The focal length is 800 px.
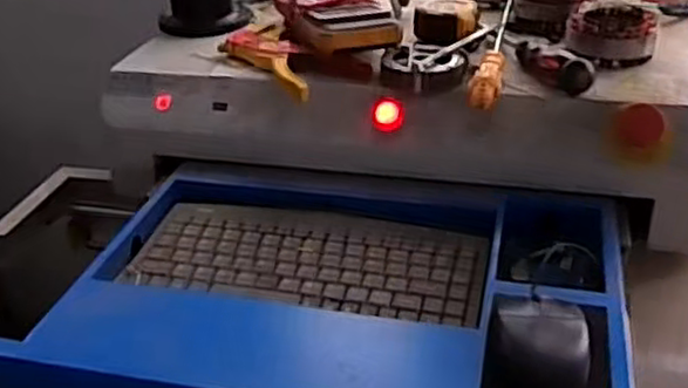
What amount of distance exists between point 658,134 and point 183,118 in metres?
0.437

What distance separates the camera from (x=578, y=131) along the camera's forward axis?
70.5cm

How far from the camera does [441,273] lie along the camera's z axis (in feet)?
2.158

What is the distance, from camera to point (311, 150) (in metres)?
0.762

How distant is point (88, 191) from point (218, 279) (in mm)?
318

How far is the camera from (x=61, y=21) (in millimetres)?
1820

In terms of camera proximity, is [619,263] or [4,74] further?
[4,74]

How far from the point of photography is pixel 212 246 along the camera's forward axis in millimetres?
700

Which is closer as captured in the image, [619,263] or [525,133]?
[619,263]

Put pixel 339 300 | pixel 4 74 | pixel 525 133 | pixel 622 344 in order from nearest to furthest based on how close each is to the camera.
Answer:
pixel 622 344, pixel 339 300, pixel 525 133, pixel 4 74

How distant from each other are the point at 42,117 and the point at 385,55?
4.406 ft

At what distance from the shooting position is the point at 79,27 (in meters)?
1.819

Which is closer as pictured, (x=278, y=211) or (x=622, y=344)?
(x=622, y=344)

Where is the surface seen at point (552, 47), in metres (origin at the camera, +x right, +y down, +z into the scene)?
(0.195, -0.137, 0.751)

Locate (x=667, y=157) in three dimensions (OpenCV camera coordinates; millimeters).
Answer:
(272, -31, 677)

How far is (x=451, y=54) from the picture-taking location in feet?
2.501

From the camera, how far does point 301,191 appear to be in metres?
0.789

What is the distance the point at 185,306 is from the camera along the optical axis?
0.618 metres

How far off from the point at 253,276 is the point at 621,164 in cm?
33.1

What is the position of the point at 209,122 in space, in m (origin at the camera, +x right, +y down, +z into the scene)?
(-0.132, -0.070, 0.782)

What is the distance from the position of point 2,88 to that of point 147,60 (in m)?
1.228

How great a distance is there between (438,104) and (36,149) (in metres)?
1.438

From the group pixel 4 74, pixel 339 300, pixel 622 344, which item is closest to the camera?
pixel 622 344
